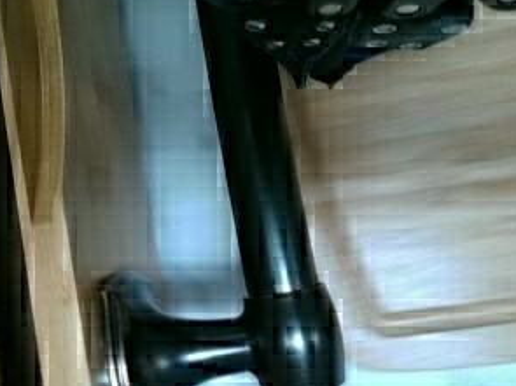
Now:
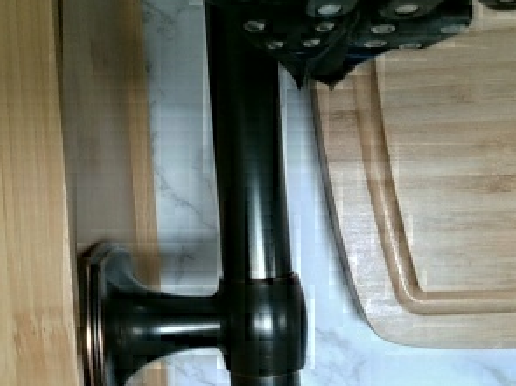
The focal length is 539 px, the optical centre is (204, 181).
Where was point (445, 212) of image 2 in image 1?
[398, 228]
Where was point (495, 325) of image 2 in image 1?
[468, 341]
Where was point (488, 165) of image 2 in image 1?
[436, 175]
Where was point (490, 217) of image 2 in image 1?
[446, 228]
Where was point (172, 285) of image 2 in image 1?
hidden
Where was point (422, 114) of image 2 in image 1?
[361, 133]
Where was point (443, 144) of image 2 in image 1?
[387, 160]
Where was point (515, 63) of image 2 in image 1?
[448, 71]
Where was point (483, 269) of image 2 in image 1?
[447, 283]
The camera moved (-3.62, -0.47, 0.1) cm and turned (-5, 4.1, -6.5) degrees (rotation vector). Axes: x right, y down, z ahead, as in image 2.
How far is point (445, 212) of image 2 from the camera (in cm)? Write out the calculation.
Same point in image 1: (398, 228)
Lens distortion: small
Corrected for the turn = (398, 228) rotated by (5, -4.1, 6.5) degrees = (351, 199)
Shift in x = 351 - 445 = -94 px
Pixels from centre = 351 - 204 = 147 px
Depth = (focal length · move right - pixels from centre · move ahead) / shift = (539 · (-3.62) - 147 · 0.1) / (-94) = (-1951.18 - 14.7) / (-94) = -1965.88 / (-94) = 20.9 cm
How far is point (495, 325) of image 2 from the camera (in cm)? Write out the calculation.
Same point in image 1: (468, 341)
Lens distortion: small
Corrected for the turn = (468, 341) rotated by (5, -4.1, 6.5) degrees = (400, 312)
Shift in x = 400 - 495 = -95 px
Pixels from centre = 400 - 204 = 196 px
Depth = (focal length · move right - pixels from centre · move ahead) / shift = (539 · (-3.62) - 196 · 0.1) / (-95) = (-1951.18 - 19.6) / (-95) = -1970.78 / (-95) = 20.7 cm
